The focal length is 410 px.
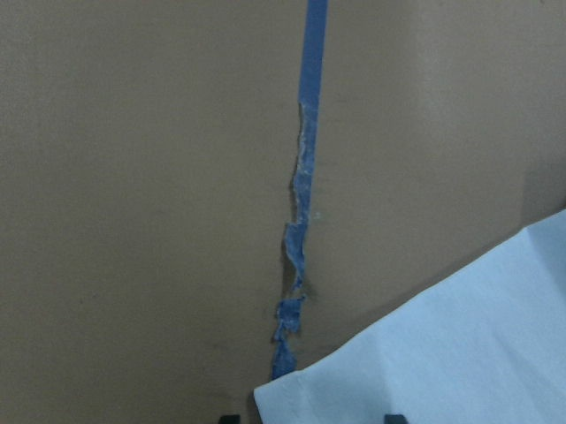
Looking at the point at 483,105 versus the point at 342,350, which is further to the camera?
the point at 483,105

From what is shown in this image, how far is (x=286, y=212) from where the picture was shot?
0.176 metres

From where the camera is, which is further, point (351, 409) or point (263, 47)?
point (263, 47)

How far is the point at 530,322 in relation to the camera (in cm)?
17.4

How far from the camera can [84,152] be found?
17.5cm

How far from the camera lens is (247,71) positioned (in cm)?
19.2

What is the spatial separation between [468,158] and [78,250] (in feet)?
0.573

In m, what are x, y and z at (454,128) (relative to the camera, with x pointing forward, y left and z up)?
(0.194, -0.081, 0.041)

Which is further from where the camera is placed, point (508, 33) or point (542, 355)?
point (508, 33)

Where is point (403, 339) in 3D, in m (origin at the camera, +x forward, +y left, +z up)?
(0.165, -0.048, -0.050)

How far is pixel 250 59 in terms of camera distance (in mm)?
194

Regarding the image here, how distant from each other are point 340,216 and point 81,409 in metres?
0.125

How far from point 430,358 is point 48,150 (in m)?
0.180

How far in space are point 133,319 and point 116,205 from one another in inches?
1.86

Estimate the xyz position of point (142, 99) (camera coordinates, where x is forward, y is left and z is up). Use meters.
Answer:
(0.183, 0.063, 0.051)

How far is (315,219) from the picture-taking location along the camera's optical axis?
0.580ft

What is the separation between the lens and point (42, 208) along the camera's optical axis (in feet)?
0.549

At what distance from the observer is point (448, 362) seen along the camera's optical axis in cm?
16.6

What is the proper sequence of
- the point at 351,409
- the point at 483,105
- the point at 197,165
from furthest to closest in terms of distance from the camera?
1. the point at 483,105
2. the point at 197,165
3. the point at 351,409

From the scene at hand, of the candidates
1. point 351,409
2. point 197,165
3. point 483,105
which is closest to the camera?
point 351,409

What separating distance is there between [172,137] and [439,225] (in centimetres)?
12.4

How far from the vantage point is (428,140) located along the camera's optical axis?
19.1 cm

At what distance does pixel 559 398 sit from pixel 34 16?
283mm
